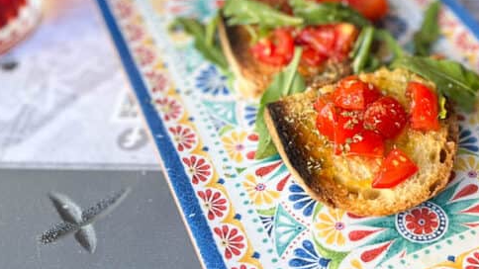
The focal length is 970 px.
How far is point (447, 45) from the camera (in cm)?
43.6
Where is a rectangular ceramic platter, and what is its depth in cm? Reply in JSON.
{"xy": [312, 246], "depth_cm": 34.7}
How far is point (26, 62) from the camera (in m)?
0.449
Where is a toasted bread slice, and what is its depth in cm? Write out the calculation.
Position in the image: (352, 169)
Edge pixels: (270, 134), (453, 169)
Span in pixels = sqrt((453 - 270)^2 + (169 - 134)^2) = 186 px
Physical span: about 7.0 cm
Distance = focal length * physical span / span in pixels = 970 * 7.0 / 186 = 36.5 cm
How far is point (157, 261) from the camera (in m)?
0.358
